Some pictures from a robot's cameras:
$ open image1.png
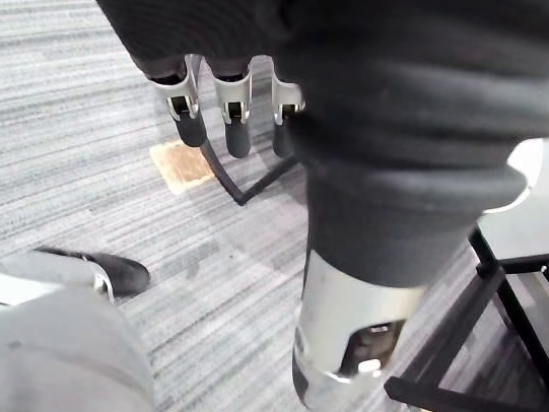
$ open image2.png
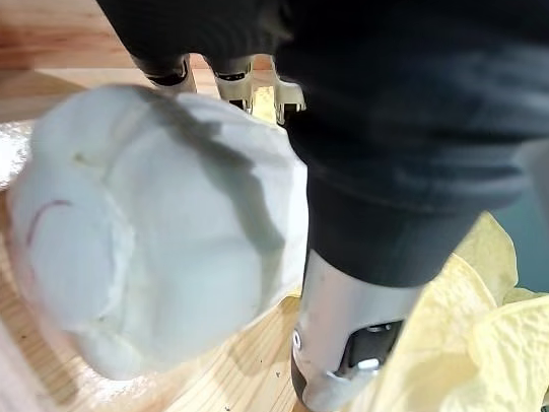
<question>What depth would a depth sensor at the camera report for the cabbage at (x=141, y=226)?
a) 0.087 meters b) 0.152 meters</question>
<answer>a</answer>
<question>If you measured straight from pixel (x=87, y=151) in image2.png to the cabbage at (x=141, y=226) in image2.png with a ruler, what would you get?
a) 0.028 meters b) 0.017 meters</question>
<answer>a</answer>
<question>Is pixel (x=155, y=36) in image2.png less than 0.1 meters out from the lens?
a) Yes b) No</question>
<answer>a</answer>
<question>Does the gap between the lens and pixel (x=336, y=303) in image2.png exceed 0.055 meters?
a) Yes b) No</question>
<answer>a</answer>
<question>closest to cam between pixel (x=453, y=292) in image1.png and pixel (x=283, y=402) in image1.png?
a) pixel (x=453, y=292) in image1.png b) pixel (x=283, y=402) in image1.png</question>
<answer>b</answer>
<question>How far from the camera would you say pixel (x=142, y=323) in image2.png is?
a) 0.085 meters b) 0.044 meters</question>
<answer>a</answer>
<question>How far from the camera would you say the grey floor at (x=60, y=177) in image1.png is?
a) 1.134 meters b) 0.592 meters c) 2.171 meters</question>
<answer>b</answer>
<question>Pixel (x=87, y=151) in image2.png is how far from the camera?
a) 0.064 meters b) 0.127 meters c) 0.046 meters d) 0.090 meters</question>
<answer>d</answer>
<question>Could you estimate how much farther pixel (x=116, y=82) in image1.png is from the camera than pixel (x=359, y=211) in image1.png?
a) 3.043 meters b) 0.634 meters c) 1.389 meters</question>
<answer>b</answer>
